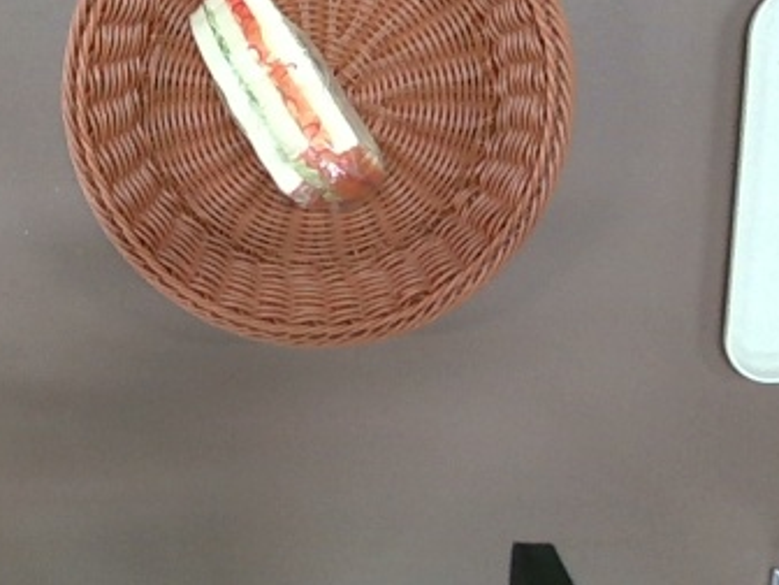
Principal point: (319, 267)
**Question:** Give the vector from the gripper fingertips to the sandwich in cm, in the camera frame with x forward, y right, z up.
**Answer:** 30.6, -0.5, 14.5

